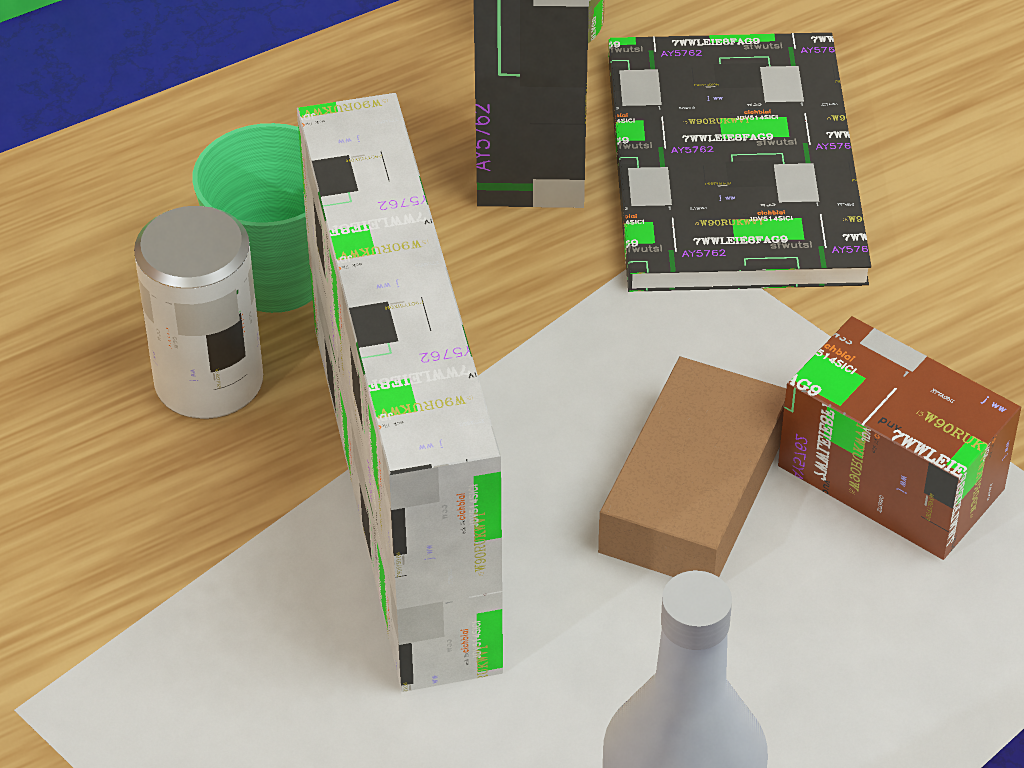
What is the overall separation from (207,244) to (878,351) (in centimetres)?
39.1

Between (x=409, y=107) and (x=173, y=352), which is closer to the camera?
(x=173, y=352)

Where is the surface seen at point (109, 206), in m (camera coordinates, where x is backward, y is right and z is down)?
(-1.765, -0.259, -0.114)

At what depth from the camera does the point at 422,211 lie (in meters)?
1.494

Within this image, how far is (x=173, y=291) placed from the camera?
155.7cm

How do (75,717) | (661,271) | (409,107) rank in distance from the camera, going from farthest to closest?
(409,107), (661,271), (75,717)

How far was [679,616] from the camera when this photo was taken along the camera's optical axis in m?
1.169

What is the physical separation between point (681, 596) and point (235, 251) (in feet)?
1.586

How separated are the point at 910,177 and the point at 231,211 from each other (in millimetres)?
441

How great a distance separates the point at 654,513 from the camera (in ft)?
5.067

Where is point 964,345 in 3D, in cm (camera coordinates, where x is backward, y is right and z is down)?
(-168.2, 27.8, -2.4)

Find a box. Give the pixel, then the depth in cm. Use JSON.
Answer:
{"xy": [897, 436], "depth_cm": 153.4}

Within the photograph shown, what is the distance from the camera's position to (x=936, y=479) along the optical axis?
1528 mm

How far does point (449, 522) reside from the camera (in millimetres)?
1408

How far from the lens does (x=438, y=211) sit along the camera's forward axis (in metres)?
1.761

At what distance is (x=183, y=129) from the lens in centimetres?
181.3

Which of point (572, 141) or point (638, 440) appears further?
point (572, 141)

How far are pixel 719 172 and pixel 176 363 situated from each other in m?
0.385
